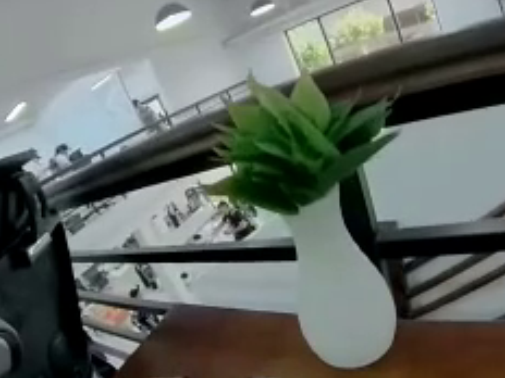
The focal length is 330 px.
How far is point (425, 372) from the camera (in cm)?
28.2
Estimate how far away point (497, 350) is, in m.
0.257
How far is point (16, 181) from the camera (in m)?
0.525
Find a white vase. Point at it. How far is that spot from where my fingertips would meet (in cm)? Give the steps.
Where the fingertips would meet: at (199, 375), depth ≈ 10.7 cm
White vase: at (347, 311), depth ≈ 30.2 cm
Ahead = object depth - fingertip depth = 30.2 - 10.7 = 19.5 cm
Right of the fingertips ≈ 13.0 cm
Down from the fingertips ≈ 3.5 cm
Straight-line distance = √(ahead² + right² + down²) = √(19.5² + 13.0² + 3.5²) = 23.7 cm
